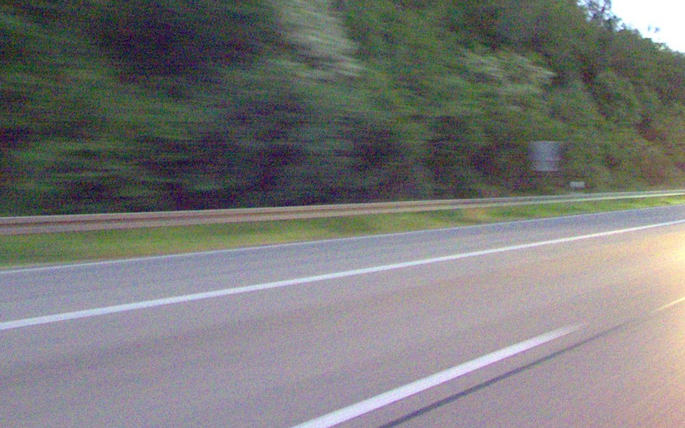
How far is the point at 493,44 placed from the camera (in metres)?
61.8

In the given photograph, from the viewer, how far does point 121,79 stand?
2676 cm

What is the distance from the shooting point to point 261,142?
23832 millimetres

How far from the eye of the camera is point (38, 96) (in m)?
22.1

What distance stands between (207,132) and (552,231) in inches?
515

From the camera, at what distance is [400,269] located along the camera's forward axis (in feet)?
33.8

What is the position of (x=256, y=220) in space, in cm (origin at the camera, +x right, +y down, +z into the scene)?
(-214, 16, 1515)

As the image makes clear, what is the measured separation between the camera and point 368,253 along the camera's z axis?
1243 cm

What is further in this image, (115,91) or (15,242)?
(115,91)

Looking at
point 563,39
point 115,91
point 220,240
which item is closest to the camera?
point 220,240

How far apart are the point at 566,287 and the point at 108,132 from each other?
1780 centimetres

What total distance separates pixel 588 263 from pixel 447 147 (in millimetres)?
27425

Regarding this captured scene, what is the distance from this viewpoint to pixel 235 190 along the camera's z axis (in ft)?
90.5

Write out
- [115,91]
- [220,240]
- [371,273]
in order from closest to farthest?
[371,273], [220,240], [115,91]

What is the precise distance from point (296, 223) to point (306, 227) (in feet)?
1.31

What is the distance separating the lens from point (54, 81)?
2279 centimetres

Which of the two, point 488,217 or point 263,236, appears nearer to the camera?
point 263,236

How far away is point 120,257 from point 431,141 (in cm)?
2889

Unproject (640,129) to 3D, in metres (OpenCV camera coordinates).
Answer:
(30.46, -8.64, 68.81)

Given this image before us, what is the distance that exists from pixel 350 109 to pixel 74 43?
12000 mm

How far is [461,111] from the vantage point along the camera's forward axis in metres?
37.8

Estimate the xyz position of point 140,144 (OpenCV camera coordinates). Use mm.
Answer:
(-7855, -2616, 23097)

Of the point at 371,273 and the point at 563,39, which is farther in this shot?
the point at 563,39
